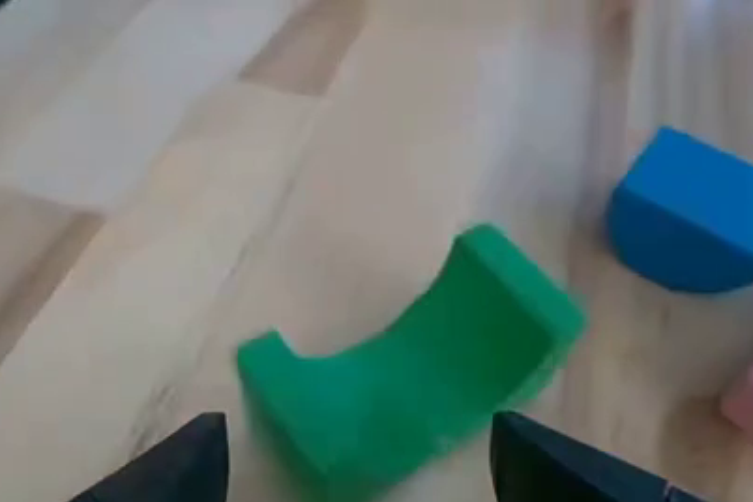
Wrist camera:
<question>Looking down the gripper's axis, how far ahead of the tips is the blue block @ (703, 216)? No need to be exact.</question>
<answer>0.04 meters</answer>
<question>Give me the in-plane correction for aiming the gripper at the blue block @ (703, 216). No need to be exact.</question>
<answer>0.08 meters to the right and 0.03 meters up</answer>
<question>what is distance of the green wooden arch block @ (375, 407) to the camera
No need to be exact.</question>
<answer>0.12 meters</answer>
